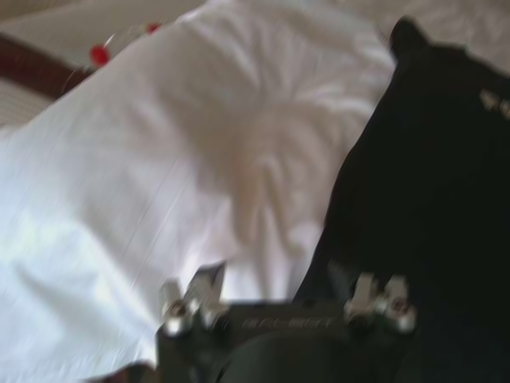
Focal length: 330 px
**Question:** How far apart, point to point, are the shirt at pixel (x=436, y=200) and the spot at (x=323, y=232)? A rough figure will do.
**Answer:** 5 inches.

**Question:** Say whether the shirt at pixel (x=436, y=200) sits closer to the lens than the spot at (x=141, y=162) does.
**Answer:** No.

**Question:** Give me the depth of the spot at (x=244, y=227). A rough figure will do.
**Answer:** 10 inches.

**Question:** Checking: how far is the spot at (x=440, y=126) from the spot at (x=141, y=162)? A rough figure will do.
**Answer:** 14 inches.

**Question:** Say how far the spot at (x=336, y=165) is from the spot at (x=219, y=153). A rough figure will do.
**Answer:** 5 inches.

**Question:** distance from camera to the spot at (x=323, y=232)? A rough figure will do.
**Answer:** 11 inches.

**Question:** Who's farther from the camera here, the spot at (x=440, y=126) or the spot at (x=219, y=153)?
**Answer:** The spot at (x=440, y=126).

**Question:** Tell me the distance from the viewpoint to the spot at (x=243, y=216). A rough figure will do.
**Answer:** 10 inches.

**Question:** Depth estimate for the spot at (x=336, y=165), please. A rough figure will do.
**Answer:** 13 inches.

